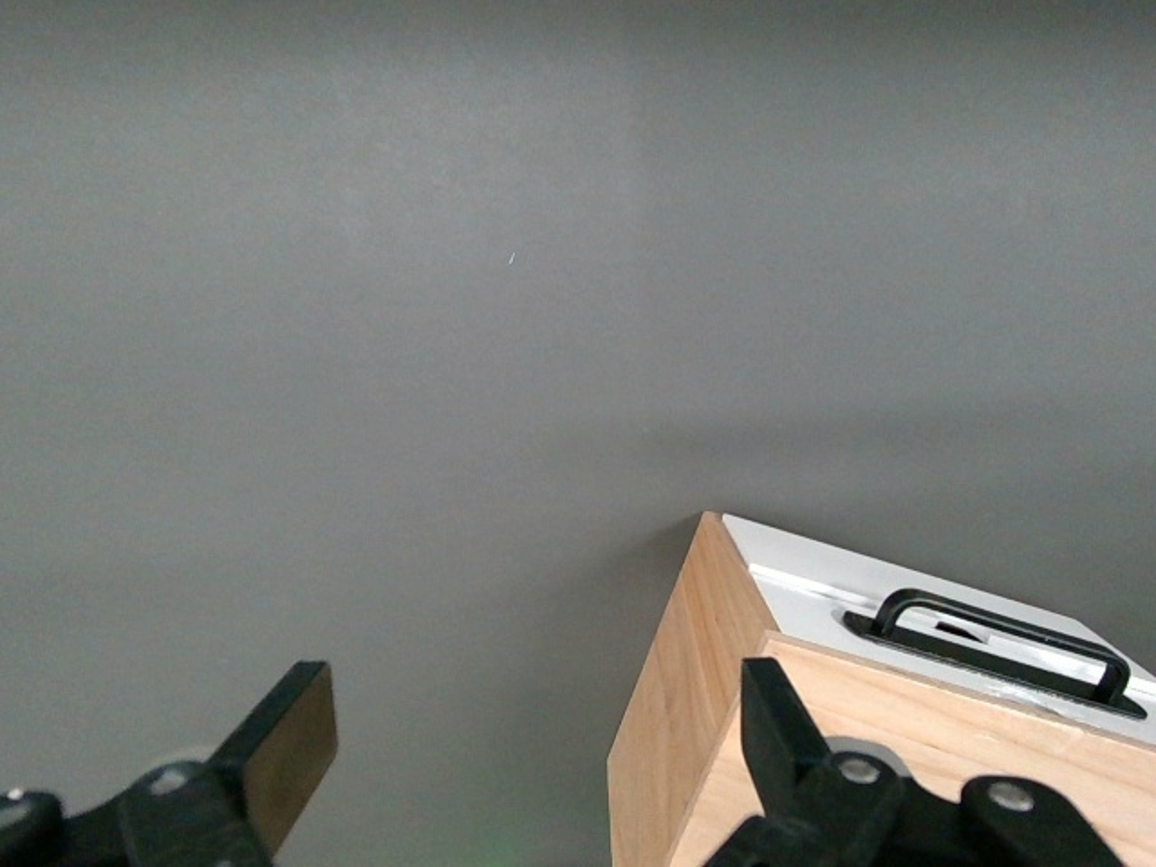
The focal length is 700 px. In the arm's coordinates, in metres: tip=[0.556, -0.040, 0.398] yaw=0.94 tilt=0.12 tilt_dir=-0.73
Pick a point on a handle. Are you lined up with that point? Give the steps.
Handle: at (885, 631)
Spot straight below the gripper: (576, 413)
Offset right in the picture ≈ 0.191 m
Offset up in the picture ≈ -0.113 m
Picture right, in the arm's axes = (cos(yaw), sin(yaw)) = (cos(0.94), sin(0.94)) = (0.590, 0.808)
Picture up, in the arm's axes = (-sin(yaw), cos(yaw)) = (-0.808, 0.590)
Move = offset right · picture right + offset up · picture up = 0.191 · (0.590, 0.808) + (-0.113) · (-0.808, 0.590) = (0.204, 0.088) m
Goal = tip + move = (0.556, -0.040) + (0.204, 0.088) = (0.760, 0.048) m
Distance to move = √(0.204² + 0.088²) = 0.222 m
Lined up (within 0.02 m)? 0.222 ≥ 0.02, so no
